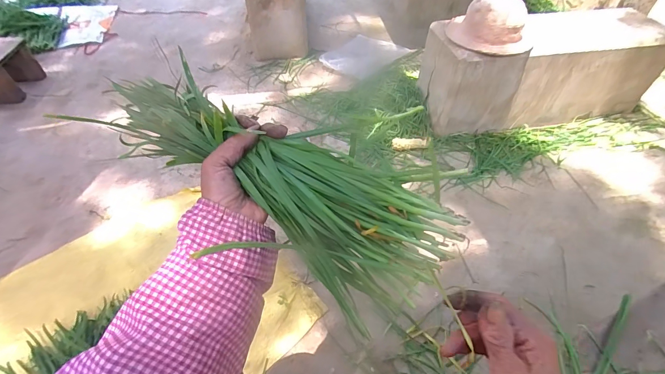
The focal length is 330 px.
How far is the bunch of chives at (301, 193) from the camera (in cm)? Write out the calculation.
Edge pixels: (145, 79), (431, 281)
Real span ≈ 35.2 cm
Span in the image = √((431 - 145)² + (281 - 79)²) = 350 px
Depth = focal length × real span / span in the image = 330 × 35.2 / 350 = 33.2 cm
